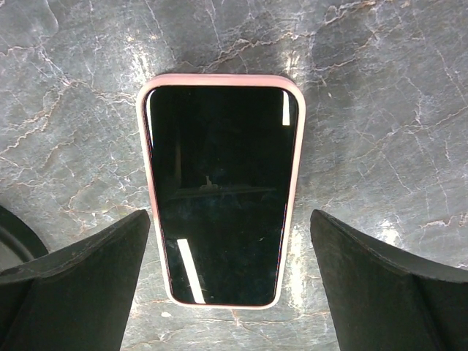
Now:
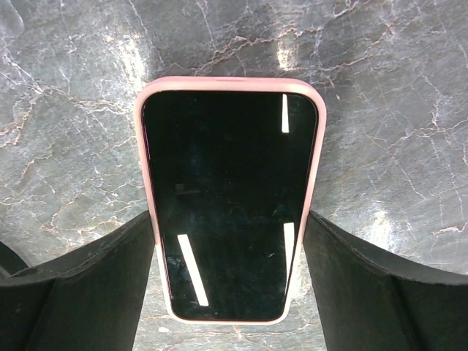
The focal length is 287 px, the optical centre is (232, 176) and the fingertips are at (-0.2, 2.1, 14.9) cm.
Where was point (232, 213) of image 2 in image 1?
[224, 199]
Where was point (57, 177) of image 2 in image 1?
[77, 162]
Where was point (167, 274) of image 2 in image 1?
[166, 257]
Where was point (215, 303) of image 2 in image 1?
[211, 287]
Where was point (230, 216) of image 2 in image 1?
[223, 201]
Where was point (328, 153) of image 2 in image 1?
[321, 146]
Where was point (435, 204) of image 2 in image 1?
[421, 198]
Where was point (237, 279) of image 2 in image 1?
[230, 263]
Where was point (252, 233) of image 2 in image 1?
[243, 218]
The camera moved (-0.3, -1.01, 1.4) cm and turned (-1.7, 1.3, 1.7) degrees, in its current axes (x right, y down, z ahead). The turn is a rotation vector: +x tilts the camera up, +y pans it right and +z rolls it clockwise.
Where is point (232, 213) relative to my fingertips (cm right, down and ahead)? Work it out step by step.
Match in image 1: (224, 199)
Lens distortion: small
Without the rotation = (224, 199) rotated by (1.7, -1.3, -1.7) degrees = (218, 191)
Parallax in y = 191 − 213 = -22 px
Pixels from centre = 191 − 176 = 15 px
Depth = (focal length × move down − pixels from centre × move ahead) / parallax = (287 × (-1.01) − 15 × 1.4) / (-22) = (-289.87 − 21) / (-22) = -310.87 / (-22) = 14.1 cm
Right of the camera = (x − centre x) × depth / focal length = (232 − 232) × 14.1 / 287 = 0.0 cm
Down from the camera = (y − centre y) × depth / focal length = (213 − 176) × 14.1 / 287 = 1.8 cm
Offset = (right, down, depth) − fingertips = (0.0, 1.8, 14.1) − (-0.2, 2.1, 14.9) = (0.2, -0.3, -0.8) cm
Between the fingers? yes
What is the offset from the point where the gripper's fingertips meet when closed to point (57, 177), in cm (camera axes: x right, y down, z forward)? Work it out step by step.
Match in image 1: (77, 162)
Lens distortion: small
Without the rotation = (77, 162) rotated by (1.7, -1.3, -1.7) degrees = (68, 158)
Parallax in y = 158 − 177 = -19 px
Pixels from centre = 158 − 176 = -18 px
Depth = (focal length × move down − pixels from centre × move ahead) / parallax = (287 × (-1.01) − (-18) × 1.4) / (-19) = (-289.87 − (-25.2)) / (-19) = -264.67 / (-19) = 13.9 cm
Right of the camera = (x − centre x) × depth / focal length = (57 − 232) × 13.9 / 287 = -8.5 cm
Down from the camera = (y − centre y) × depth / focal length = (177 − 176) × 13.9 / 287 = 0.0 cm
Offset = (right, down, depth) − fingertips = (-8.5, 0.0, 13.9) − (-0.2, 2.1, 14.9) = (-8.3, -2.1, -1.0) cm
Between the fingers? no
